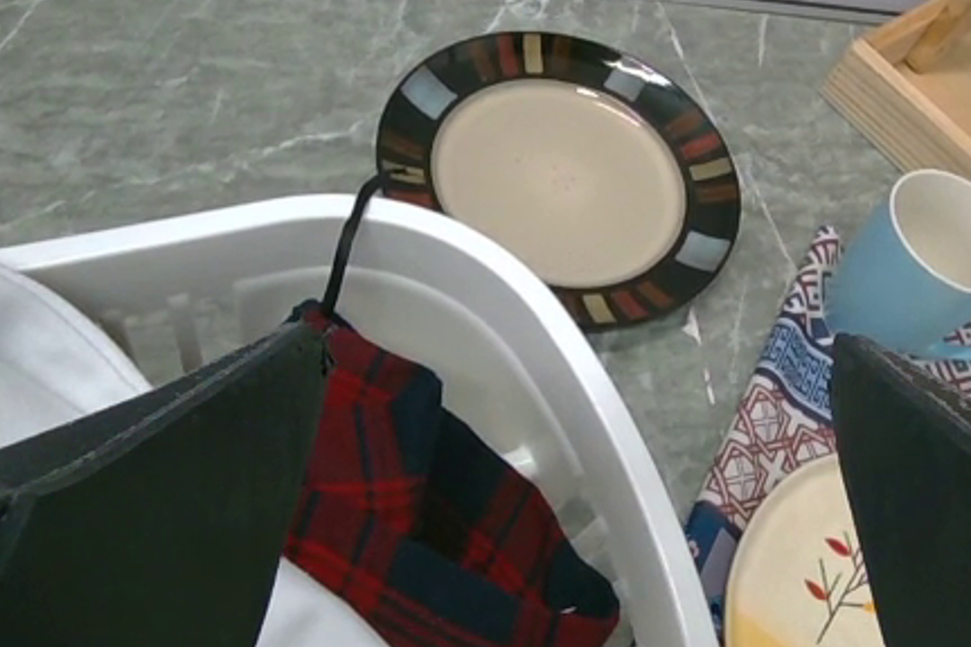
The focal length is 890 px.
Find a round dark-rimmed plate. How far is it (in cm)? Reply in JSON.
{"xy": [546, 138], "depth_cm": 56.4}
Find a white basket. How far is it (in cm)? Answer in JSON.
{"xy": [435, 289], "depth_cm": 33.3}
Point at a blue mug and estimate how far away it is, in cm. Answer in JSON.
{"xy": [920, 300], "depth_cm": 47.8}
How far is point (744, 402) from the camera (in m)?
0.496
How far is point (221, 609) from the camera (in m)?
0.111
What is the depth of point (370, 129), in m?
0.544
